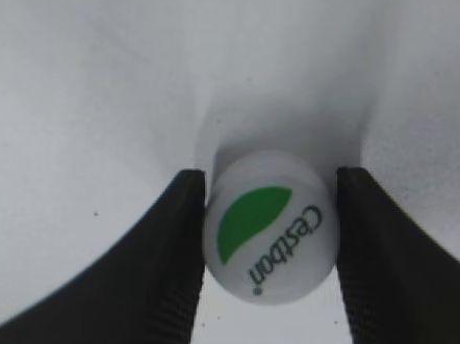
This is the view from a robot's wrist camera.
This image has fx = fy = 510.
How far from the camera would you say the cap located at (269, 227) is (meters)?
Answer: 0.106 m.
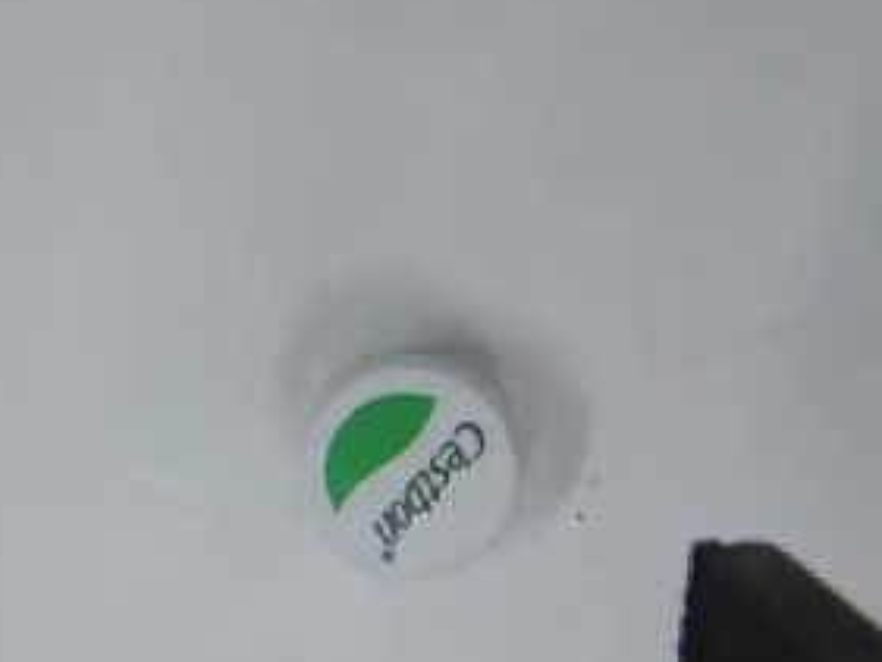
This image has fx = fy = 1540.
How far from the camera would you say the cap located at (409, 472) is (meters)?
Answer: 0.206 m.
